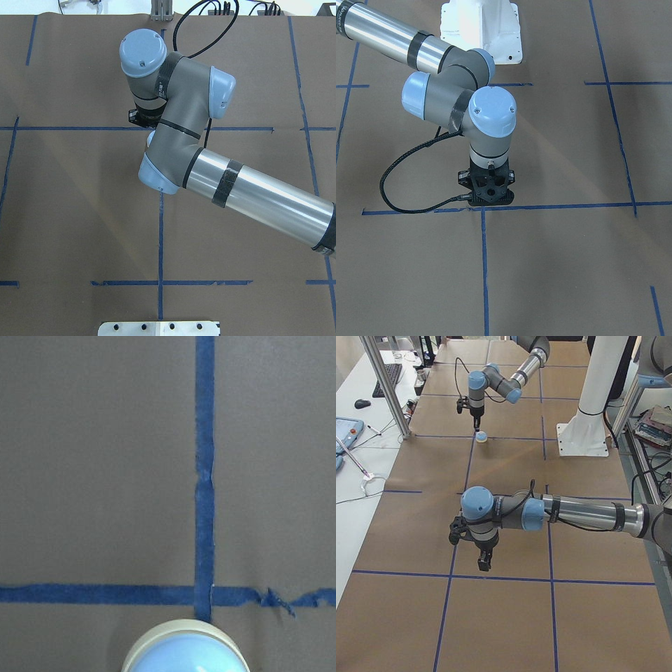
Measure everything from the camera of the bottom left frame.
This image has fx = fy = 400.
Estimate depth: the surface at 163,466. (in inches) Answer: 8.0
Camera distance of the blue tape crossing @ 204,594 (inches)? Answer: 8.0
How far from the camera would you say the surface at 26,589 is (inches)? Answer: 7.8
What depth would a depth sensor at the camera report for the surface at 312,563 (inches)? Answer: 8.1
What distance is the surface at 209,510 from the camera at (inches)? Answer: 8.0
